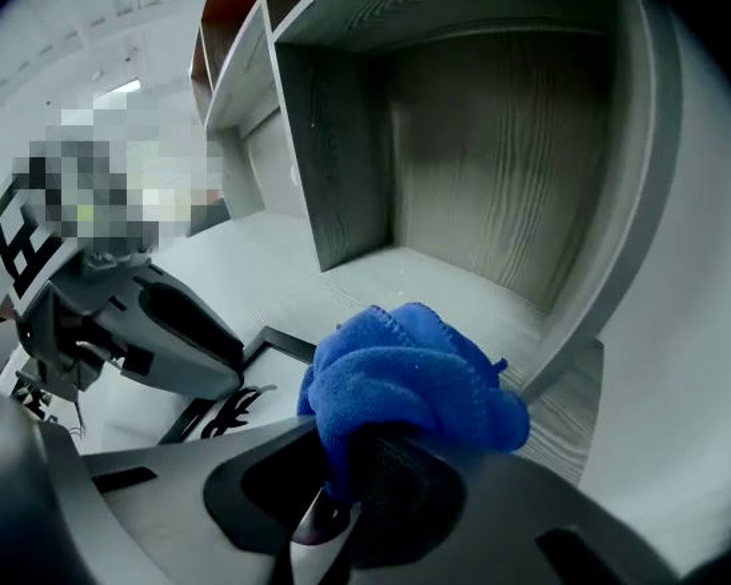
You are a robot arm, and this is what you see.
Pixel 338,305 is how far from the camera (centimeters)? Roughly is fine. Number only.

21

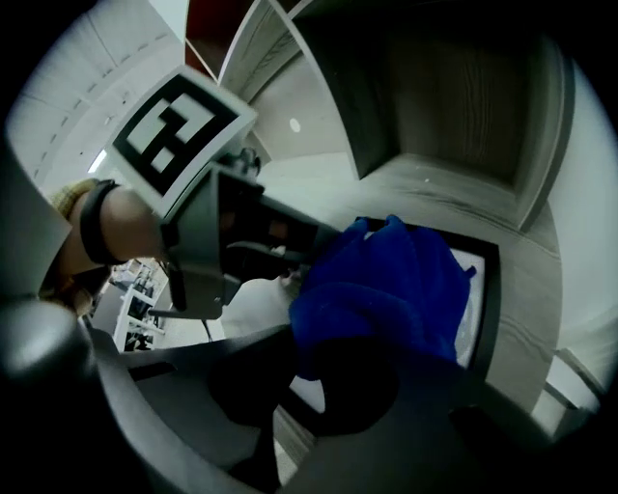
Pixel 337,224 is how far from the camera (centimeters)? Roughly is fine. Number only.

20

